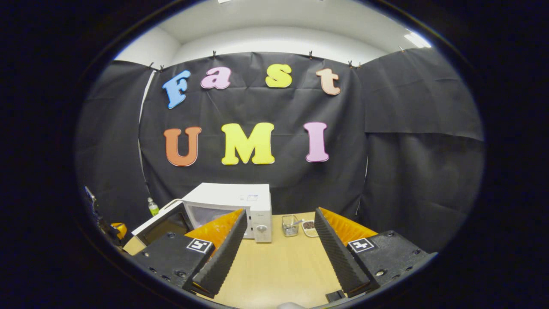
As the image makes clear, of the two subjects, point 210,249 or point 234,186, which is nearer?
point 210,249

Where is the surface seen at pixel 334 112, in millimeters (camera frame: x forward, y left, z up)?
(896, -437, 382)

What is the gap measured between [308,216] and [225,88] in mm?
1150

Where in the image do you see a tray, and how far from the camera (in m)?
(309, 227), 0.682 m

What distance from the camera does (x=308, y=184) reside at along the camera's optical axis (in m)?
0.970

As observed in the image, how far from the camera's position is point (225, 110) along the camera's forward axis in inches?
33.08

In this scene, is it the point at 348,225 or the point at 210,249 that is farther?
the point at 348,225

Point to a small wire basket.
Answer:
(290, 225)

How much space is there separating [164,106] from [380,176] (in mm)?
1766

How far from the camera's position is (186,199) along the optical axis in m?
0.516

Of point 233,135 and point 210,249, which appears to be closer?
point 210,249

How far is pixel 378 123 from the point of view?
799 millimetres

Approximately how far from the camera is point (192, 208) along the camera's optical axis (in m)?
0.519

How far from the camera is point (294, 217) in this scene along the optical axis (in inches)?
28.05

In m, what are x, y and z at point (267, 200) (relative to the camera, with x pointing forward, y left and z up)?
(0.591, 0.035, -0.214)

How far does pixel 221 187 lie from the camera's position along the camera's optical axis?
728mm

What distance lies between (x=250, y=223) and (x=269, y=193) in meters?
0.206

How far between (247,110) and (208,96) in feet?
1.031

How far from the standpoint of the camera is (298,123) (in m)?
0.914
